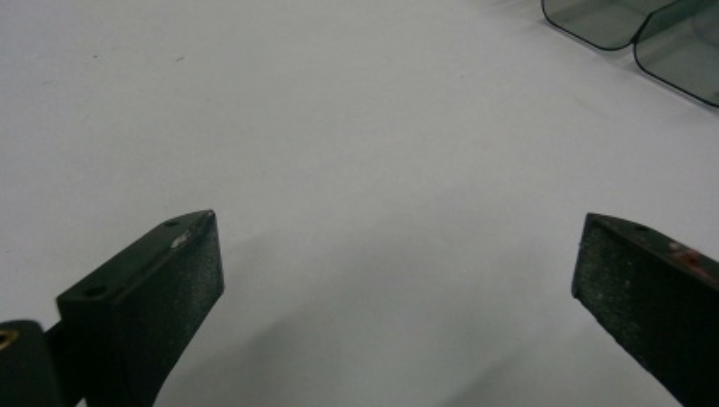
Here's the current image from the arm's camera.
Measured in 3D, the distance from point (621, 99) to point (385, 102) is 11.7 cm.
Point (60, 39) appears at a camera distance of 18.8 cm.
Comparing point (187, 380) with point (621, 99), the nearer to the camera is point (187, 380).
The camera is separated from point (284, 55) by 18.8 cm.
Point (60, 39) and point (284, 55) are 11.6 cm apart.
Point (289, 55) lies at roughly 18.9 cm from the camera.
Taking depth into account, point (289, 55) and point (187, 380) are 15.4 cm apart.
